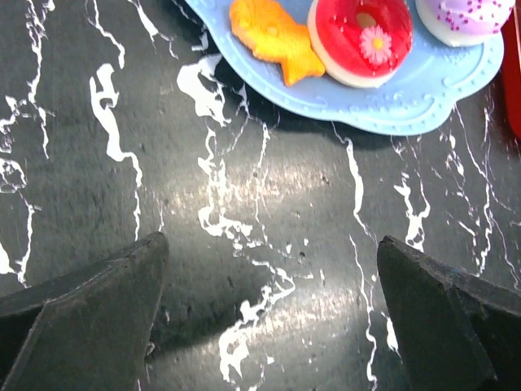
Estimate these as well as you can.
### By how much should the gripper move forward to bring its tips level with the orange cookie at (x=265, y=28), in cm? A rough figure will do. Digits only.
12

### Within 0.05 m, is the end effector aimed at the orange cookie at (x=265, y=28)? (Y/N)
Y

